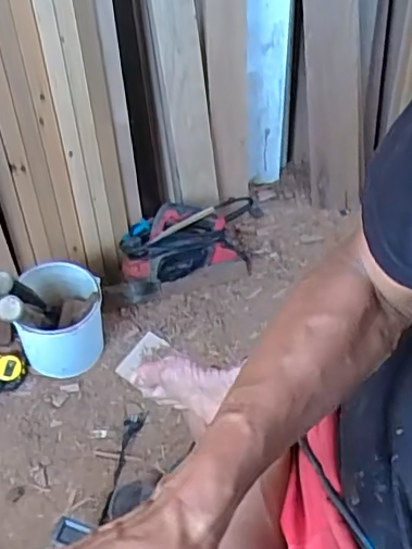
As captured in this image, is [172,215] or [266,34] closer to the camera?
[172,215]

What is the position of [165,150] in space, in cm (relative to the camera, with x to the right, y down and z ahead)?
(-9.2, -28.2, 146.5)

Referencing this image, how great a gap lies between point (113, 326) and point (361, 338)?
3.417 ft

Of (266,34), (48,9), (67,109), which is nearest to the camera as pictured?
(48,9)

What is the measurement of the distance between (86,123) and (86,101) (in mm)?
50

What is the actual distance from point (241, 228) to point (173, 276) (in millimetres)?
273

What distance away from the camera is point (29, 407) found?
1.310 m

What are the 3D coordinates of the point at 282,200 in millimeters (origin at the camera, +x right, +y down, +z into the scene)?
(205, -197, 1710)

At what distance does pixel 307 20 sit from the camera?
1696 millimetres

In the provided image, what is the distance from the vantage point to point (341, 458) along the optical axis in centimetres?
49.9

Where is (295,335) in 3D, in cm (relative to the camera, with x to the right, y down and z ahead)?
(5.7, 3.9, 40.3)

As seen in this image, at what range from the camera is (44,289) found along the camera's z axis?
1.353m

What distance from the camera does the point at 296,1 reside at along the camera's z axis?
1668 mm

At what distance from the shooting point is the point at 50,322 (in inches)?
53.17

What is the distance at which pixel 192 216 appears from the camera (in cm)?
140.3

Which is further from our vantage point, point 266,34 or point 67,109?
point 266,34

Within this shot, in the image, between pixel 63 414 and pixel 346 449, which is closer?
pixel 346 449

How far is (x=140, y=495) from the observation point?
3.945 feet

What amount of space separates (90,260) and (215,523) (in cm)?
117.1

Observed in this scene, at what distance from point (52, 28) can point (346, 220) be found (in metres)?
0.898

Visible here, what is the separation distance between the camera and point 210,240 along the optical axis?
1421 millimetres

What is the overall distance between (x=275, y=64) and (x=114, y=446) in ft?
3.402

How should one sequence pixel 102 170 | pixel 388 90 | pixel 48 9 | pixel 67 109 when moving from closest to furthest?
pixel 48 9 < pixel 67 109 < pixel 102 170 < pixel 388 90
